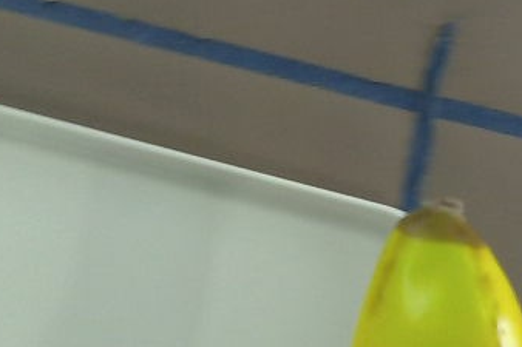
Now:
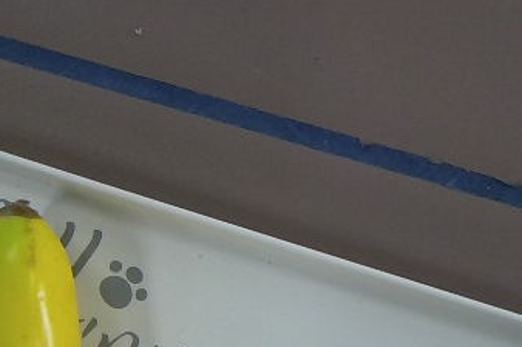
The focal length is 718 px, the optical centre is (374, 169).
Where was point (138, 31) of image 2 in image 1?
out of view
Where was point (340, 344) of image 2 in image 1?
[20, 206]
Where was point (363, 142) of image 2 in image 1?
[44, 1]
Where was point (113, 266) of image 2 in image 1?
out of view
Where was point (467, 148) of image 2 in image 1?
[154, 5]
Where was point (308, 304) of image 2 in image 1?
out of view
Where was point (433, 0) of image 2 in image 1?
out of view
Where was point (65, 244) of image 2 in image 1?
out of view
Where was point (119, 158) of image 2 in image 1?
out of view
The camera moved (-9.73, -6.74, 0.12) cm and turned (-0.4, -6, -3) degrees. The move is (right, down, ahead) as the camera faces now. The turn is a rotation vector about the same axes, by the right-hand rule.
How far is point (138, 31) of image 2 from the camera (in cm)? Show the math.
In image 1: out of view, so can't triangulate
Depth by eye ~ 31.5 cm
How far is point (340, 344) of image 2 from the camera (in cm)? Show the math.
In image 1: (20, 206)
Lens distortion: small
Without the rotation = (20, 206) rotated by (0.4, 6, 3) degrees = (108, 184)
Shift in x = 108 - 340 = -232 px
Pixels from centre = 108 - 374 = -266 px
Depth = (focal length * move right - pixels from centre * move ahead) / shift = (718 * (-9.73) - (-266) * 0.12) / (-232) = (-6986.14 - (-31.92)) / (-232) = -6954.22 / (-232) = 30.0 cm
